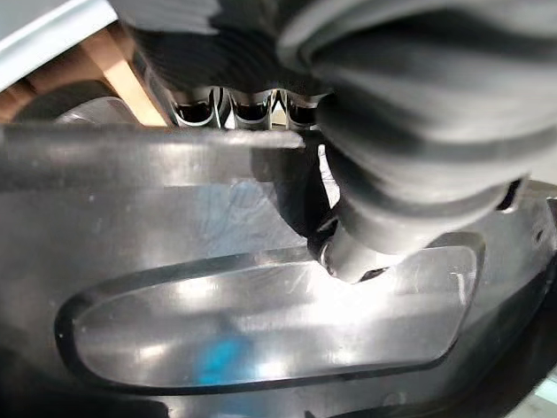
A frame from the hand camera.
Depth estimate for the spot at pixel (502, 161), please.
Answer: 46 mm
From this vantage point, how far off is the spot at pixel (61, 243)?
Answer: 107 mm
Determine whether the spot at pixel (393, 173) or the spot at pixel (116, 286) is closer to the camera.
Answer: the spot at pixel (393, 173)
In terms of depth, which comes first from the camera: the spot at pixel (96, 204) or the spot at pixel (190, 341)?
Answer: the spot at pixel (96, 204)
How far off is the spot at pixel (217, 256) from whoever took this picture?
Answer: 122 mm
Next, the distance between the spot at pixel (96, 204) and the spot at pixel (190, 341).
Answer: 85 mm
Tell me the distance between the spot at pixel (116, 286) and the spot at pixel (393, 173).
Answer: 123 mm
